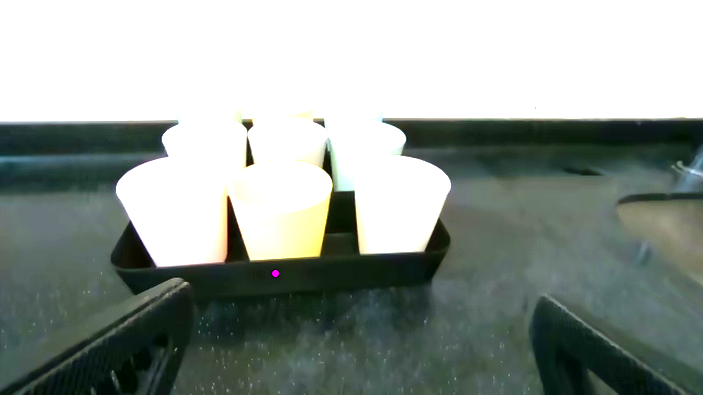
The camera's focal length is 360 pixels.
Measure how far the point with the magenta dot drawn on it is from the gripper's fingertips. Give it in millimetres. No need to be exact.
181 millimeters
